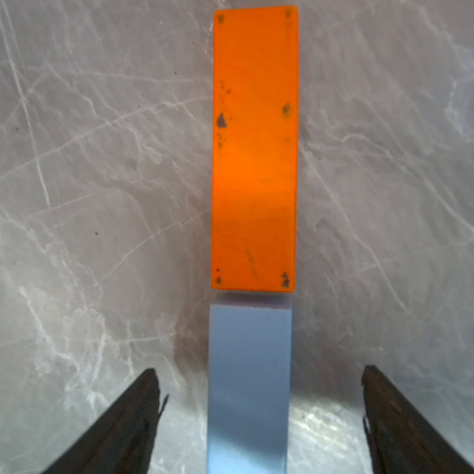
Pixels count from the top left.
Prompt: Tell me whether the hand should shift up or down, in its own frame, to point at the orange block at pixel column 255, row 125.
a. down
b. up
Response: b

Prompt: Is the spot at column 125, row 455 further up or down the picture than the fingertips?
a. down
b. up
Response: a

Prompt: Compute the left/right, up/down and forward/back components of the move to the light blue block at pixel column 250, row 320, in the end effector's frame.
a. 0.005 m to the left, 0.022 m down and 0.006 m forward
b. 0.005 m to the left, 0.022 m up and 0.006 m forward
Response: b

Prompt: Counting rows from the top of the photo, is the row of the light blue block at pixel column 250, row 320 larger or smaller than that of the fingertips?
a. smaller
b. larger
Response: a

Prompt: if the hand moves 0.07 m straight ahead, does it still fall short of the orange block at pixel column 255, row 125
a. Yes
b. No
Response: b

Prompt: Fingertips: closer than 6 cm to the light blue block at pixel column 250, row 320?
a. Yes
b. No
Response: a

